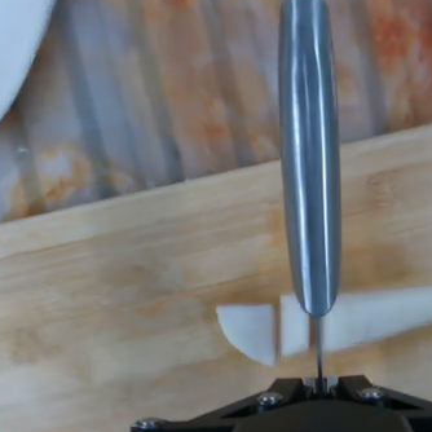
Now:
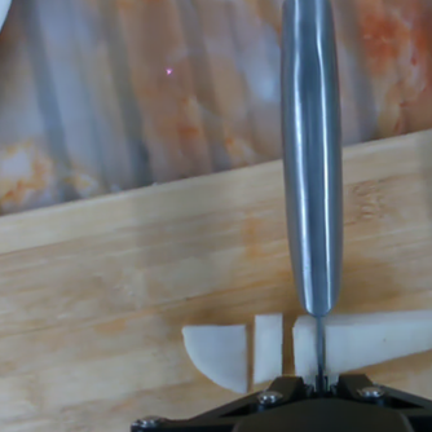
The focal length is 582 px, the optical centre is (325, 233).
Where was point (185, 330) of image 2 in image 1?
[219, 309]
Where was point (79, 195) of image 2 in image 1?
[116, 192]
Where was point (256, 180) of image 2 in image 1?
[279, 173]
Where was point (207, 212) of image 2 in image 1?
[235, 204]
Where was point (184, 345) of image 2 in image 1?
[218, 323]
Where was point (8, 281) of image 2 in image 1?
[56, 271]
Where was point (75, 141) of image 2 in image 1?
[110, 141]
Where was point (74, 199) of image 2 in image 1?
[111, 196]
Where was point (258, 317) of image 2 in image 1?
[283, 297]
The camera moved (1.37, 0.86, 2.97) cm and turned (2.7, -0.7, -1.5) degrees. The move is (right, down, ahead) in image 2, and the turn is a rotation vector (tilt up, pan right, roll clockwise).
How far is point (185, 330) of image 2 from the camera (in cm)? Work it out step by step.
Match in image 1: (219, 309)
Lens distortion: small
With the camera's turn undone = (219, 309) rotated by (-2.7, 0.7, 1.5) degrees = (223, 334)
Parallax in x = 223 − 185 = 38 px
Pixels from centre = 223 − 325 = -102 px
Depth = (focal length × move right − pixels from centre × move ahead) ÷ parallax = (582 × 1.37 − (-102) × 2.97) ÷ 38 = (797.34 − (-302.94)) ÷ 38 = 1100.28 ÷ 38 = 29.0 cm
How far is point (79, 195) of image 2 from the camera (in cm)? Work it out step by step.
Match in image 1: (116, 192)
Lens distortion: small
With the camera's turn undone = (116, 192) rotated by (-2.7, 0.7, 1.5) degrees = (125, 214)
Parallax in x = 125 − 79 = 46 px
Pixels from centre = 125 − 325 = -200 px
Depth = (focal length × move right − pixels from centre × move ahead) ÷ parallax = (582 × 1.37 − (-200) × 2.97) ÷ 46 = (797.34 − (-594)) ÷ 46 = 1391.34 ÷ 46 = 30.2 cm
